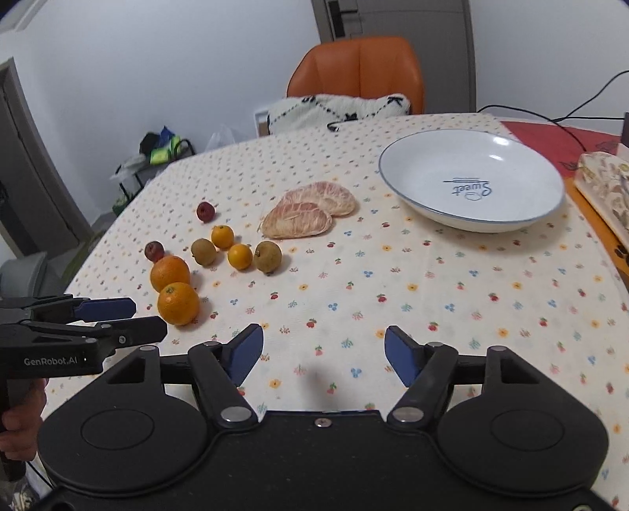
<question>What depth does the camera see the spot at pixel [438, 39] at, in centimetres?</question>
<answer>Somewhere near 123.6 centimetres.</answer>
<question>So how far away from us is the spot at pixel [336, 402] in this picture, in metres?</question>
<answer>It's roughly 0.169 metres from the lens.</answer>
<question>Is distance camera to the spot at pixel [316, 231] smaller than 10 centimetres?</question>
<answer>no</answer>
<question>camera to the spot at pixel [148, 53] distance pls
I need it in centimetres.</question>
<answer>It's roughly 130.4 centimetres from the lens.</answer>
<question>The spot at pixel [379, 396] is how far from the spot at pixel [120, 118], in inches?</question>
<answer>Roughly 94.6 inches in a straight line.</answer>
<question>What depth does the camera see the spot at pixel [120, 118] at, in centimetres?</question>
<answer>Looks like 160.9 centimetres.</answer>
